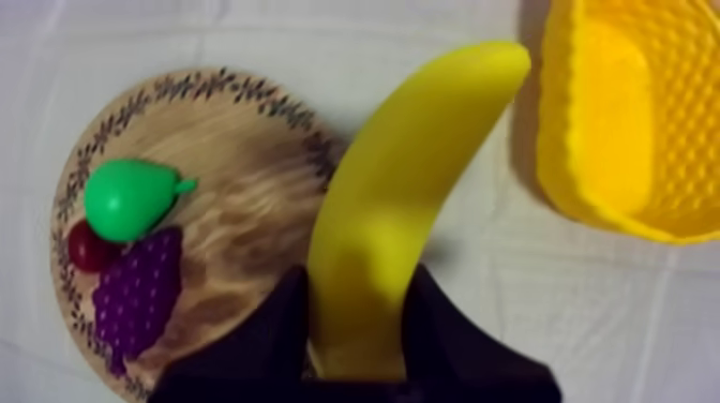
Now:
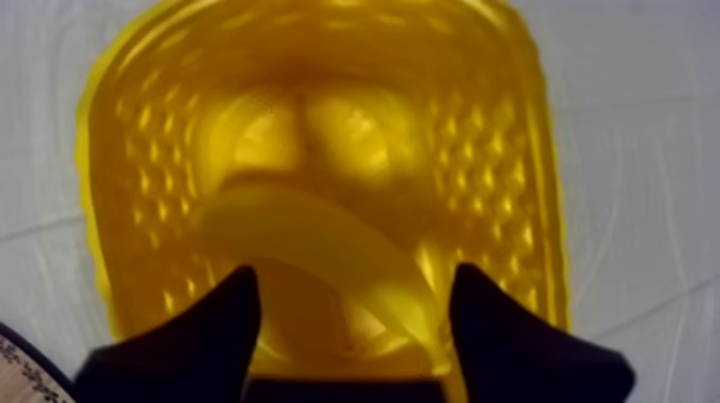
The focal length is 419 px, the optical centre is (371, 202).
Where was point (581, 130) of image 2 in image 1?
out of view
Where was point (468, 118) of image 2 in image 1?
[693, 80]
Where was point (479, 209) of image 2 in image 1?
[691, 129]
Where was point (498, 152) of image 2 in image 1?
[710, 96]
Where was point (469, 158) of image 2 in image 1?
[690, 101]
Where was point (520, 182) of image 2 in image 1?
out of view
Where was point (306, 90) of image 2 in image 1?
[605, 41]
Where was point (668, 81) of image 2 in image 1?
out of view
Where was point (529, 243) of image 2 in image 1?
out of view
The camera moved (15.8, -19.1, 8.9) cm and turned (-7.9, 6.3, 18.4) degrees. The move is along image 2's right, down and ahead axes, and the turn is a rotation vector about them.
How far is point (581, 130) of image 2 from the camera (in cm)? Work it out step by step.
Match in image 1: out of view, so can't triangulate
Depth by eye ≈ 27.0 cm
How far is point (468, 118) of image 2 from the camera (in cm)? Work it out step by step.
Match in image 1: (693, 80)
Lens distortion: too large to triangulate
Depth by eye ≈ 20.0 cm
